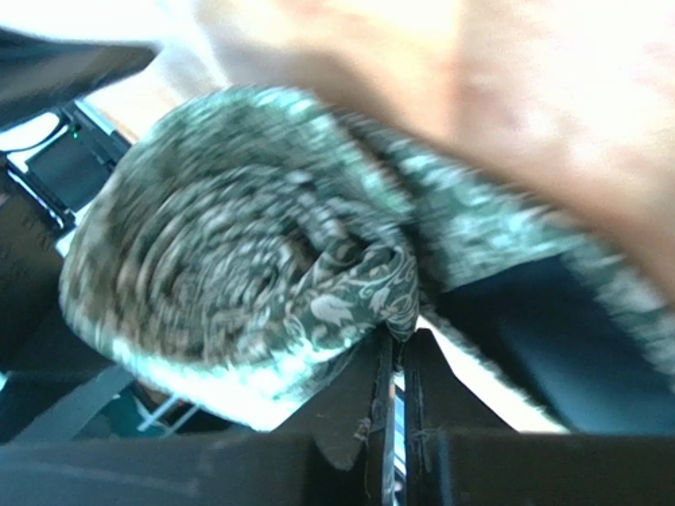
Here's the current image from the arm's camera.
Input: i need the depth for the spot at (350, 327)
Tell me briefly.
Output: Roughly 11.1 cm from the viewpoint.
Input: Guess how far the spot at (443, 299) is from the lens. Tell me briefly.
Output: 12.1 cm, roughly.
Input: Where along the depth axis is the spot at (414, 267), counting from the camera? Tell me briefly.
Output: Close to 11.0 cm.
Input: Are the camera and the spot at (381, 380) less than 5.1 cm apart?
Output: Nope
